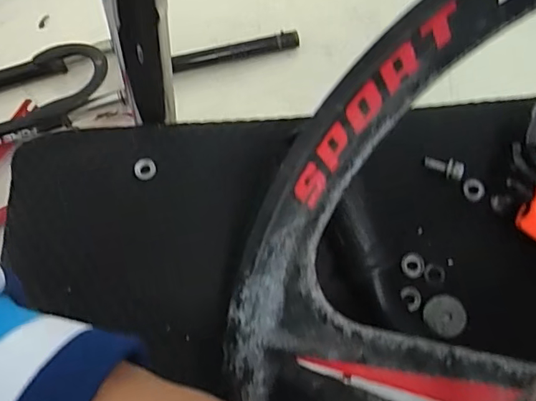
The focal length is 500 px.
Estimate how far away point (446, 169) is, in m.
0.280
